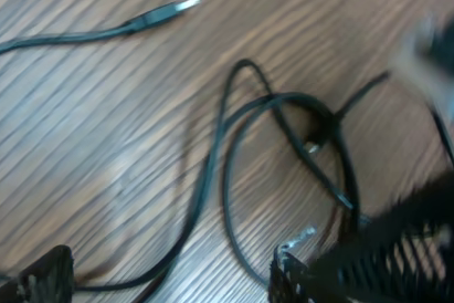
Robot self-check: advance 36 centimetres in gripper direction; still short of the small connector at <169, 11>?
No

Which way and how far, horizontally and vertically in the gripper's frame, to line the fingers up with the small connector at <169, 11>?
Left by 0.4 centimetres, then up by 4.5 centimetres

